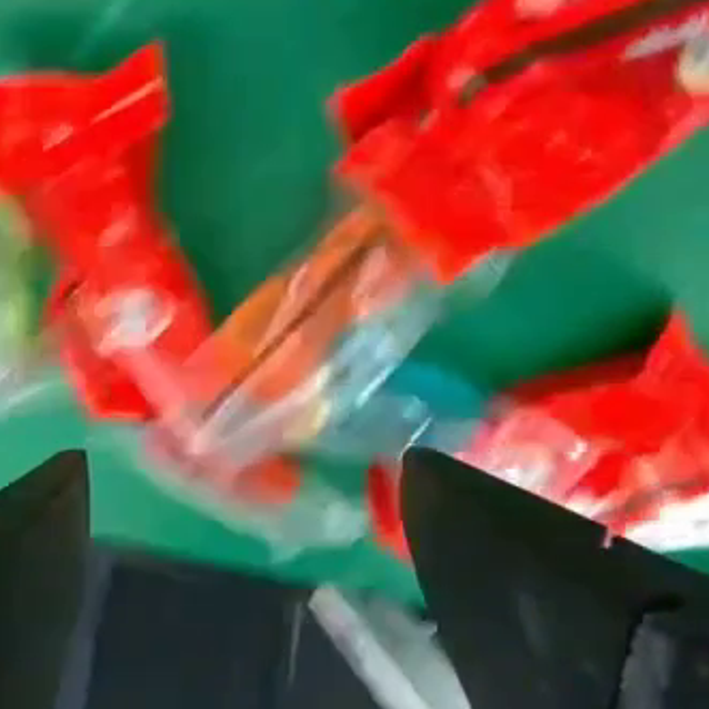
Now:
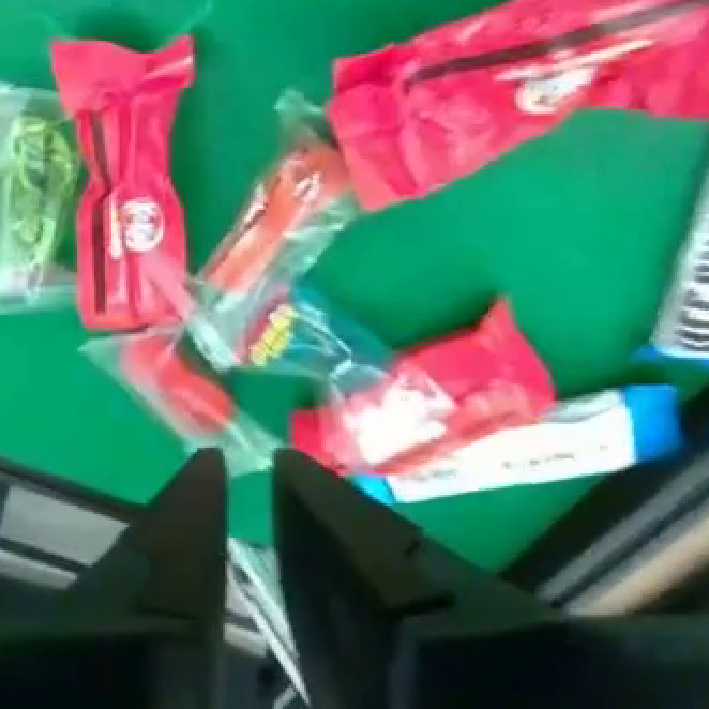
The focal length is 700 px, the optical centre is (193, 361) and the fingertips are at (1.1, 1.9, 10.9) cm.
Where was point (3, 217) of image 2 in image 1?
out of view
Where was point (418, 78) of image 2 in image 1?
[481, 86]
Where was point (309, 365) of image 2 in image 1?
[377, 433]
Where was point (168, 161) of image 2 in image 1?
[158, 216]
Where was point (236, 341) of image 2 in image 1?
[275, 438]
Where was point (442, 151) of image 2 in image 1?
[549, 181]
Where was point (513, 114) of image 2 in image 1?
[670, 99]
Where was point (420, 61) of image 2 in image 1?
[476, 60]
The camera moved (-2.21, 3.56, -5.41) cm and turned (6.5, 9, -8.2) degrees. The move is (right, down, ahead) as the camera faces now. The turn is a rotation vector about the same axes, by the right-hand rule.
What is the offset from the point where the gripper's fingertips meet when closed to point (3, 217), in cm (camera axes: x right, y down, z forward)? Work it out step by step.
Match in image 1: out of view, so can't triangulate
Depth by eye ≈ 19.1 cm
Right of the camera = (x − centre x) × depth ÷ focal length = (3 − 193) × 19.1 ÷ 700 = -5.2 cm
Down from the camera = (y − centre y) × depth ÷ focal length = (217 − 361) × 19.1 ÷ 700 = -3.9 cm
Offset = (right, down, depth) − fingertips = (-5.2, -3.9, 19.1) − (1.1, 1.9, 10.9) = (-6.3, -5.8, 8.2) cm
Between the fingers? no
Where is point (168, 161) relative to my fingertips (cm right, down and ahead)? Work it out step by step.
Match in image 1: (158, 216)
Lens distortion: small
Corrected for the turn = (158, 216) rotated by (-6.5, -9, 8.2) degrees = (63, 284)
Parallax in y = 284 − 161 = 123 px
Pixels from centre = 284 − 361 = -77 px
Depth = (focal length × move down − pixels from centre × move ahead) ÷ parallax = (700 × 3.56 − (-77) × (-5.41)) ÷ 123 = (2492 − 416.57) ÷ 123 = 2075.43 ÷ 123 = 16.9 cm
Right of the camera = (x − centre x) × depth ÷ focal length = (168 − 193) × 16.9 ÷ 700 = -0.6 cm
Down from the camera = (y − centre y) × depth ÷ focal length = (161 − 361) × 16.9 ÷ 700 = -4.8 cm
Offset = (right, down, depth) − fingertips = (-0.6, -4.8, 16.9) − (1.1, 1.9, 10.9) = (-1.7, -6.7, 6.0) cm
Between the fingers? no
